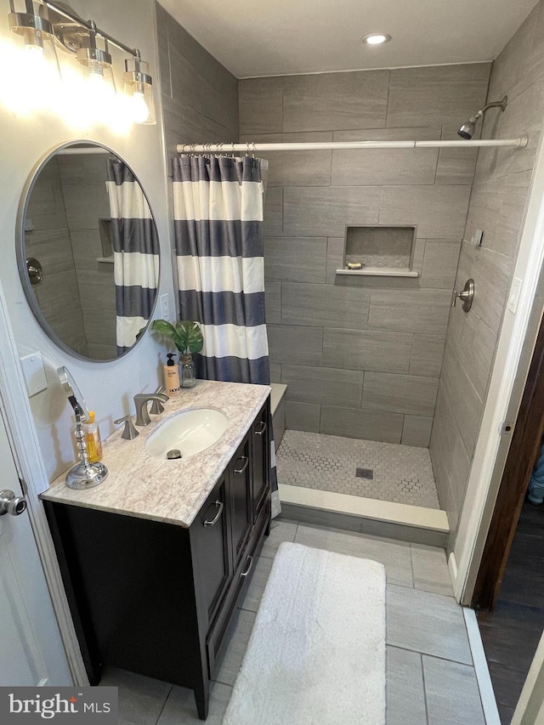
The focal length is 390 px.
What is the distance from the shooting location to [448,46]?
78.5 inches

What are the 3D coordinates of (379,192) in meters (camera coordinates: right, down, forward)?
(0.69, -1.09, 2.51)

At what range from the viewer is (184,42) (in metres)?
1.85

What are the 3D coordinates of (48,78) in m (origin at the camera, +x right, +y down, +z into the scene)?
(-0.62, -0.79, 1.08)

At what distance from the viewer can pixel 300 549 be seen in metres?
2.16

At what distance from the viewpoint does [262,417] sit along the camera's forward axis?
1914 millimetres

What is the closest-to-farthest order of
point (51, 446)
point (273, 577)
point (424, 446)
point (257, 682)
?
point (51, 446)
point (257, 682)
point (273, 577)
point (424, 446)

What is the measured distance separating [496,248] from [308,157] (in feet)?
4.47

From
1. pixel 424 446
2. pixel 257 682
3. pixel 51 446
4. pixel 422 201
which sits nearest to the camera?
pixel 51 446

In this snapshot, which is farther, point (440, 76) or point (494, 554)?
point (440, 76)

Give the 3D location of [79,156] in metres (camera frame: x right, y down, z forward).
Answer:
(-0.64, -0.68, 1.29)

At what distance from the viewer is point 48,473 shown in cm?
127

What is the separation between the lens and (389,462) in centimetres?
279

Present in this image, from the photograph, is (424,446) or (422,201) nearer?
(422,201)

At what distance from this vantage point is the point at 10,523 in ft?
3.70

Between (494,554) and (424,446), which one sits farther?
(424,446)

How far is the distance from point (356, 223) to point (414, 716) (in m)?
2.52

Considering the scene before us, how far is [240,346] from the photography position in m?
2.01

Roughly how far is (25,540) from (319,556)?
146cm

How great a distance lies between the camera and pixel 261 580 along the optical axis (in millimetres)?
1991

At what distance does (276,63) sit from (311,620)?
2.95m

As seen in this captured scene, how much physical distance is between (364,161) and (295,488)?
2106 mm

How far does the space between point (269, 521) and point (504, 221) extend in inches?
74.9
